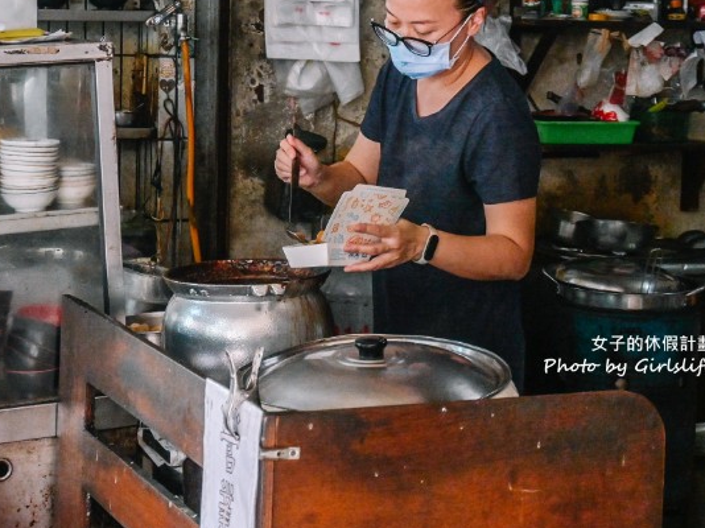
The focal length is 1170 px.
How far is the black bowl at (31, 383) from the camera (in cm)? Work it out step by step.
Opposite edges: (6, 386), (57, 384)
Real size ≈ 11.3 cm
Apparent size = √((57 − 6)² + (386 − 384)²) = 51 px
Distance = focal length × real size / apparent size = 1170 × 11.3 / 51 = 259.2 cm
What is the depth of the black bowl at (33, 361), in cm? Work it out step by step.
Opposite edges: (4, 359), (57, 363)
Real size ≈ 11.8 cm
Apparent size = √((57 − 4)² + (363 − 359)²) = 53 px
Distance = focal length × real size / apparent size = 1170 × 11.8 / 53 = 260.5 cm
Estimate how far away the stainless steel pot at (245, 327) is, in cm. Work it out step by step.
Opposite edges: (162, 321), (331, 320)
Real size ≈ 31.5 cm
Apparent size = √((331 − 162)² + (321 − 320)²) = 169 px
Distance = focal length × real size / apparent size = 1170 × 31.5 / 169 = 218.1 cm
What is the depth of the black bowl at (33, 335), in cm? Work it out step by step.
Opposite edges: (9, 330), (59, 336)
Real size ≈ 11.2 cm
Apparent size = √((59 − 9)² + (336 − 330)²) = 50 px
Distance = focal length × real size / apparent size = 1170 × 11.2 / 50 = 262.1 cm
